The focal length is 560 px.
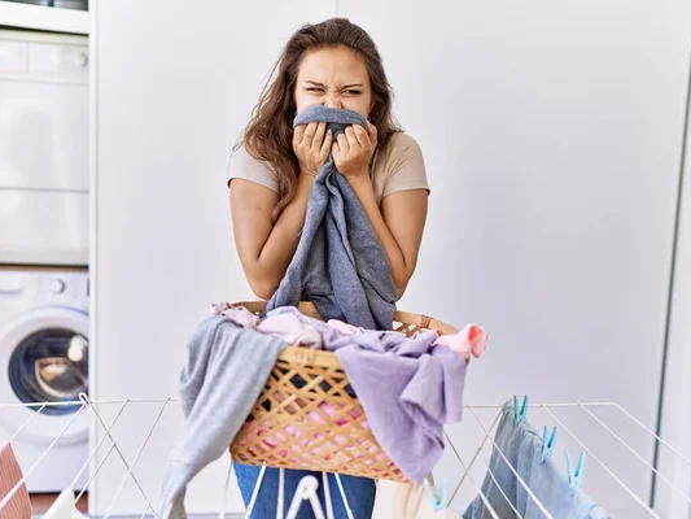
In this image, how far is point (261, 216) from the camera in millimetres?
948

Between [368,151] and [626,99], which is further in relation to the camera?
[626,99]

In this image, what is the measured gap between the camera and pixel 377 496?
112 cm

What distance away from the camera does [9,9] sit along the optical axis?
173 centimetres

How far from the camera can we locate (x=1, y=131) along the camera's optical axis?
184cm

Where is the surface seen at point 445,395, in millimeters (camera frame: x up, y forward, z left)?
(-156, 643, -115)

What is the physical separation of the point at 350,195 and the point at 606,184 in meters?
1.07

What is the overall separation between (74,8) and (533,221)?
1674 millimetres

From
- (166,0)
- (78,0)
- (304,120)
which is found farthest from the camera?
(78,0)

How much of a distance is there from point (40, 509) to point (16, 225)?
3.07ft

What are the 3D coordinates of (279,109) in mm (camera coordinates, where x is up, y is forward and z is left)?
(269, 1009, 119)

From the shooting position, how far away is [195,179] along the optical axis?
1672mm

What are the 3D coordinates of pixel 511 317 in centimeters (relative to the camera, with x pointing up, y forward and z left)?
(-17, 168, -50)

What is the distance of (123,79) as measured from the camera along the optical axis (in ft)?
5.34

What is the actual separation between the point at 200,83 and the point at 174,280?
585 millimetres

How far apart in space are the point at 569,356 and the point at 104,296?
141 cm

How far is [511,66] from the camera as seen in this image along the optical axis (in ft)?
5.30

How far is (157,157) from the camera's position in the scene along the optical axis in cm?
166

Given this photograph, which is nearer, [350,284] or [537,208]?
[350,284]

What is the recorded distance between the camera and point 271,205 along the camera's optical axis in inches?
37.9

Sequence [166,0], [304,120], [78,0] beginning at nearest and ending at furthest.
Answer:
[304,120]
[166,0]
[78,0]

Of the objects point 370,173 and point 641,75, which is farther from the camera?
point 641,75

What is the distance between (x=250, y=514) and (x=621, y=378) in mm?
1287
